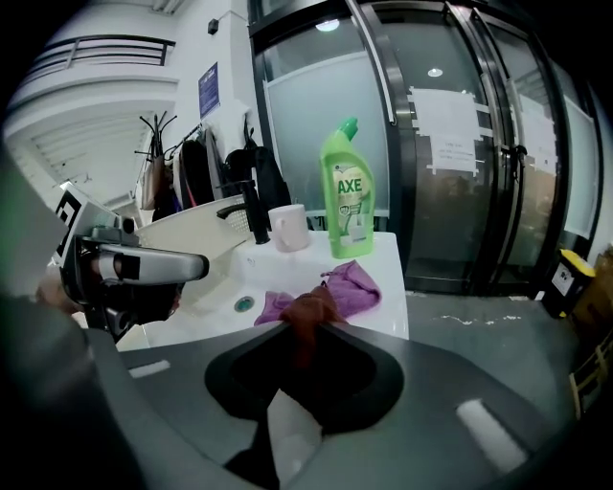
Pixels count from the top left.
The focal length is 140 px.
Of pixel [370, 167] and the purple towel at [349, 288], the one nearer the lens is the purple towel at [349, 288].
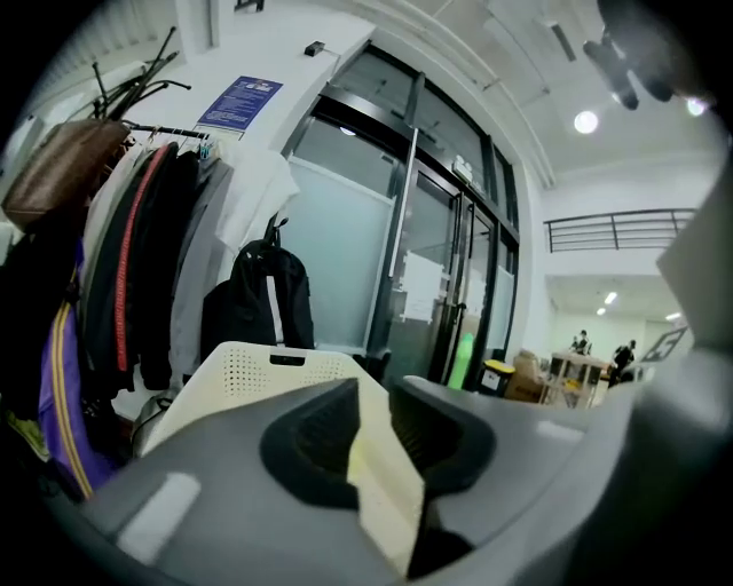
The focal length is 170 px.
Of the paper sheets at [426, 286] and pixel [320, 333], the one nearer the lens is pixel [320, 333].
